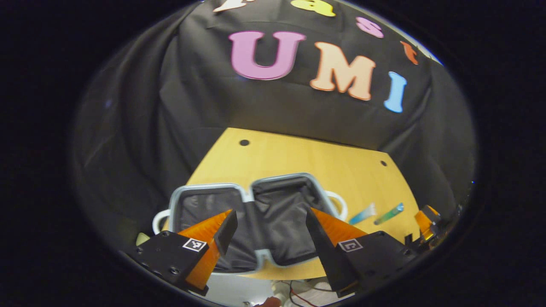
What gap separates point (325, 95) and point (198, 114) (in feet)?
2.291

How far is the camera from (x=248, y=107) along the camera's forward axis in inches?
25.23

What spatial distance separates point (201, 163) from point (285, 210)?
380mm

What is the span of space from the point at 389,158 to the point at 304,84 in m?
0.794

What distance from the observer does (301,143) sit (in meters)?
0.701

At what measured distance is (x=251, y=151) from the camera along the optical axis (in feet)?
1.975

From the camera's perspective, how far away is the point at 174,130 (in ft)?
2.266

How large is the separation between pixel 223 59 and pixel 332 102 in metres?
0.567

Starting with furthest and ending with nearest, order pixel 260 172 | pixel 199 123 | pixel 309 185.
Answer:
pixel 199 123 → pixel 260 172 → pixel 309 185

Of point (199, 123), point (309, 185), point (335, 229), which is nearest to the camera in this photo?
point (335, 229)

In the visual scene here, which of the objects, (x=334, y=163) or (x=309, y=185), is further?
(x=334, y=163)

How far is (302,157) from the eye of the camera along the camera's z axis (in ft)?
1.987

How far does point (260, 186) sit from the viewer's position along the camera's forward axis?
394mm

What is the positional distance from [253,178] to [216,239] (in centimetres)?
40.3

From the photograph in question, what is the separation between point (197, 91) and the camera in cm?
57.4

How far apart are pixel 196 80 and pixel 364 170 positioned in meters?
1.011

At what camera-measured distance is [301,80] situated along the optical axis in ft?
1.662

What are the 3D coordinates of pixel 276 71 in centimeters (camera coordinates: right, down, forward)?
(1.4, -41.6, 48.5)

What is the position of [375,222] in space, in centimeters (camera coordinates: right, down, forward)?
(37.5, 27.5, 34.0)

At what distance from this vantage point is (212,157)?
541 millimetres

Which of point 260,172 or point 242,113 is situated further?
point 242,113

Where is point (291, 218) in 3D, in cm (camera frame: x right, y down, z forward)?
(5.3, 20.5, 35.7)

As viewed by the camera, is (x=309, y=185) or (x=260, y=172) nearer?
(x=309, y=185)
